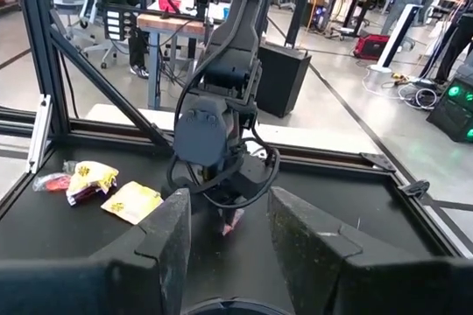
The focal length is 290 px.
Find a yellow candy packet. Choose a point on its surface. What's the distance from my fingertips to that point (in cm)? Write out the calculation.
Where the fingertips would meet: at (227, 204), depth ~ 10.9 cm
Yellow candy packet: at (135, 200), depth ~ 48.7 cm
Ahead = object depth - fingertip depth = 48.7 - 10.9 = 37.8 cm
Right of the fingertips ~ -12.0 cm
Down from the fingertips ~ 5.8 cm
Total distance = sqrt(ahead**2 + right**2 + down**2) = sqrt(37.8**2 + (-12.0)**2 + 5.8**2) = 40.1 cm
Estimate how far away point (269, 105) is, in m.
2.693
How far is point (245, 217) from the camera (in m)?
0.494
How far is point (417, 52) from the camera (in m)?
4.197
